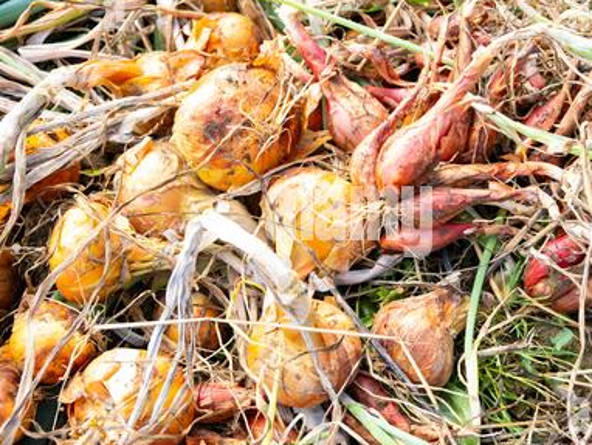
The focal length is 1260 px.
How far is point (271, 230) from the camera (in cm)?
72.2
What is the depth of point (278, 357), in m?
0.672
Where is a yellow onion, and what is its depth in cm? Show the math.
Location: (165, 191)
Edge pixels: (120, 171), (253, 230)
Size in pixels = sqrt((253 - 120)^2 + (230 - 171)^2) = 145 px
True size: about 8.5 cm
Distance from the camera = focal length * true size / size in pixels = 1260 * 8.5 / 145 = 73.9 cm
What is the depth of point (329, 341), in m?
0.682
